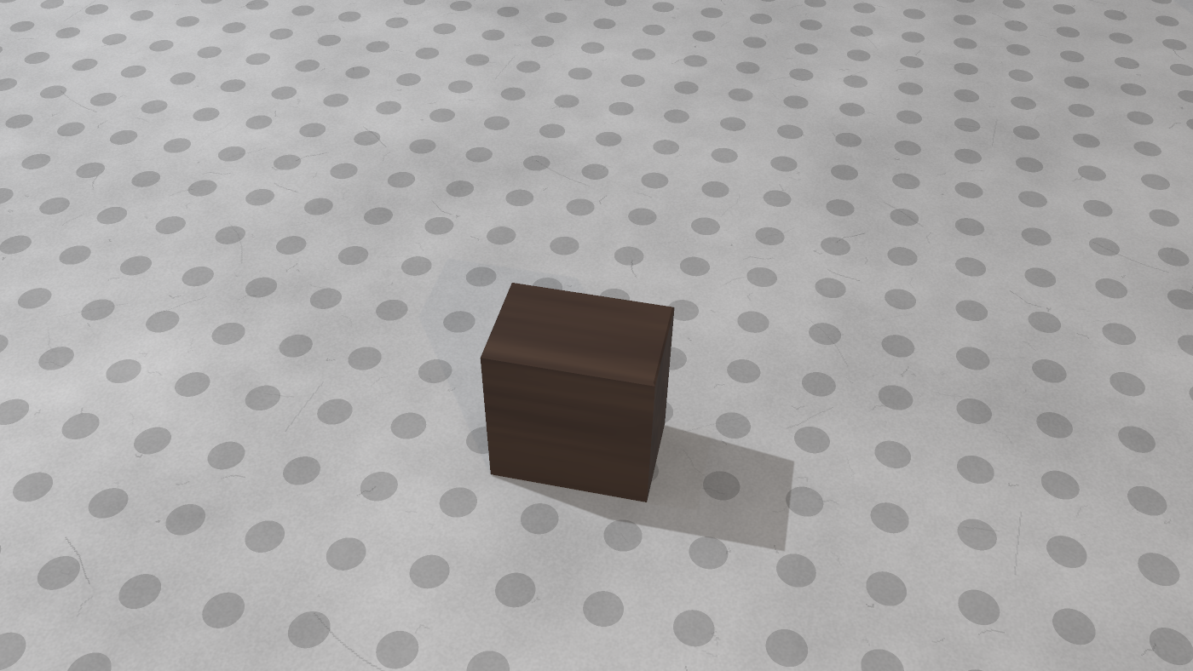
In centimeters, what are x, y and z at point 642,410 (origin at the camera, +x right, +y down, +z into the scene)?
(1.1, 1.8, 25.4)

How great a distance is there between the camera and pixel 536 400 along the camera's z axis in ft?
0.853

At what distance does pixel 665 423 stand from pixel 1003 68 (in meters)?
0.246

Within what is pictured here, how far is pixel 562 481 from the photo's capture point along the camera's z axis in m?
0.279

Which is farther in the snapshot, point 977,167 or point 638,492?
point 977,167

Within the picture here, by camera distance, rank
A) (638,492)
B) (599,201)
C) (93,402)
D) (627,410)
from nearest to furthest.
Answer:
1. (627,410)
2. (638,492)
3. (93,402)
4. (599,201)

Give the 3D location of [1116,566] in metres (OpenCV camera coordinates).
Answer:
(0.129, 0.057, 0.266)

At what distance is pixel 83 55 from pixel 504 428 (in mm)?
289

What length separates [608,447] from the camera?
0.266m

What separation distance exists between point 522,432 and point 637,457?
0.029 meters

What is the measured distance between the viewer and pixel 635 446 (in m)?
0.264

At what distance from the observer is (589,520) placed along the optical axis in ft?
0.899

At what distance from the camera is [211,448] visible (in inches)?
11.41

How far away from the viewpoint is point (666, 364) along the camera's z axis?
271 mm

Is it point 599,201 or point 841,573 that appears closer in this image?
point 841,573

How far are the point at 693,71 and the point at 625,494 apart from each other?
221mm

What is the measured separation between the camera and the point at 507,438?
27.2cm

